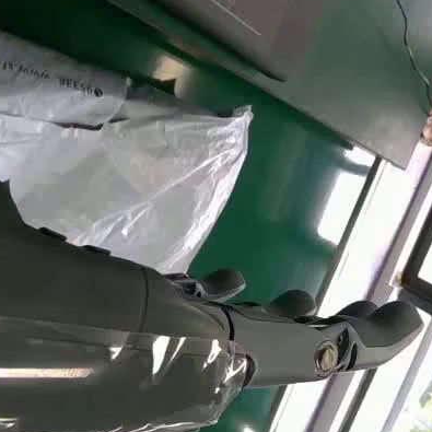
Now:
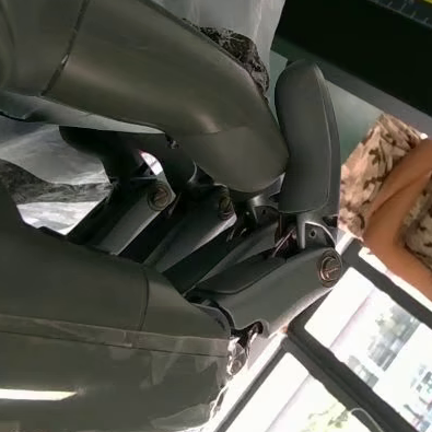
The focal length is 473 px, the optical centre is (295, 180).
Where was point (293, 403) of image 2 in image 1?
[425, 349]
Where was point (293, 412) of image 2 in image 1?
[428, 358]
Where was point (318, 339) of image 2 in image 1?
out of view
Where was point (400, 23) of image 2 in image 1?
out of view
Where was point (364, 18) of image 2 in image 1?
out of view
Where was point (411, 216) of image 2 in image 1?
out of view
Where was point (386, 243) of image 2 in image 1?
out of view
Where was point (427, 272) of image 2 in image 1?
out of view
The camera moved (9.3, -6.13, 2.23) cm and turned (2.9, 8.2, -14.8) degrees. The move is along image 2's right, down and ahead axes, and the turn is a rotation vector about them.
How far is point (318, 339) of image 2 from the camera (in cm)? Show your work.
Same point in image 1: out of view, so can't triangulate
Depth by eye ≈ 302.9 cm
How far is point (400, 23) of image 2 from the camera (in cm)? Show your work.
Same point in image 1: out of view, so can't triangulate
Depth by eye ≈ 29.9 cm
